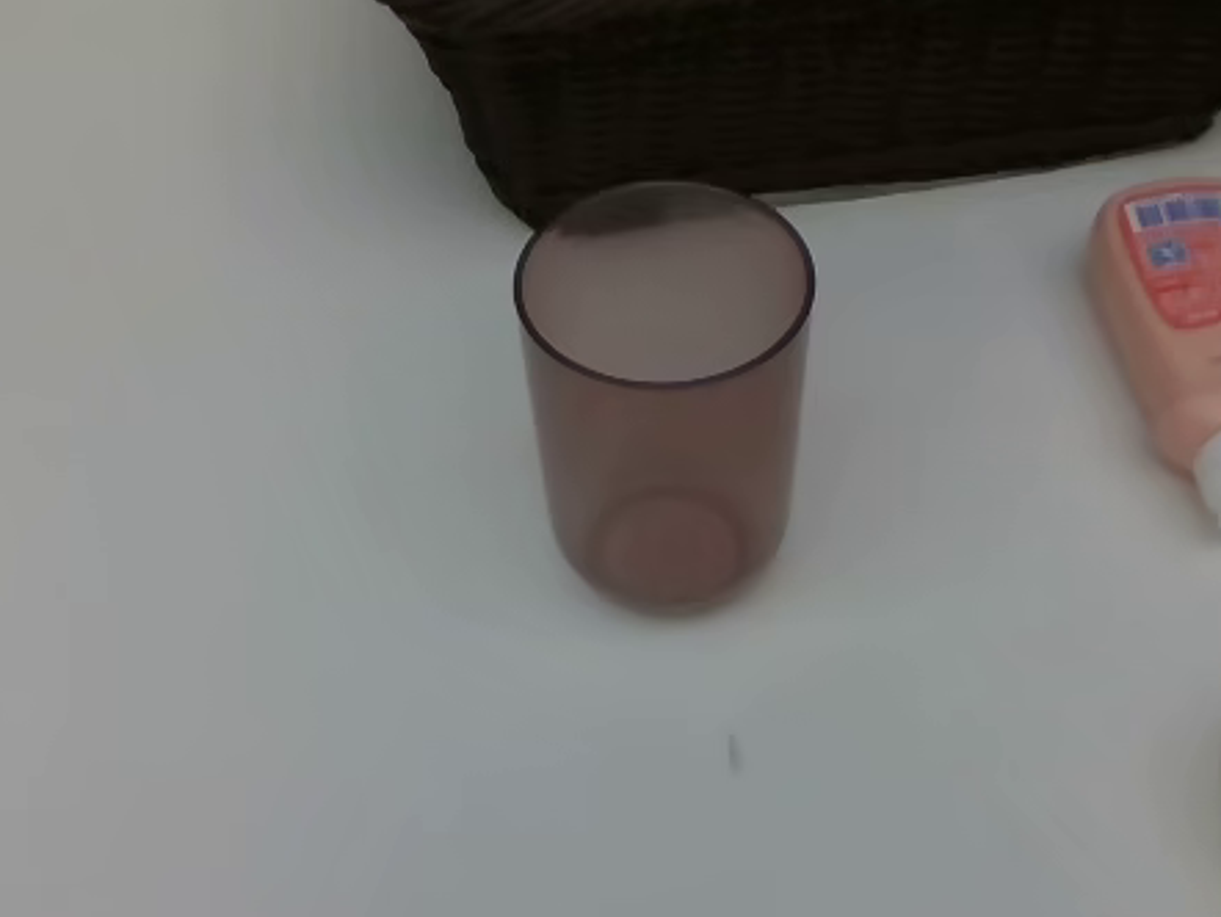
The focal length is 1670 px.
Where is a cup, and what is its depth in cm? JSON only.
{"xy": [664, 393], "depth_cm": 35.7}
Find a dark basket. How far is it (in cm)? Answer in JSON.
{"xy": [819, 34], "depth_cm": 46.7}
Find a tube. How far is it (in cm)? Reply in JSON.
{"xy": [1211, 338], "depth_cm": 44.3}
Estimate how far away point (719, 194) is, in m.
0.39
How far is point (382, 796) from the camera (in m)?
0.41
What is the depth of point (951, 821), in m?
0.40
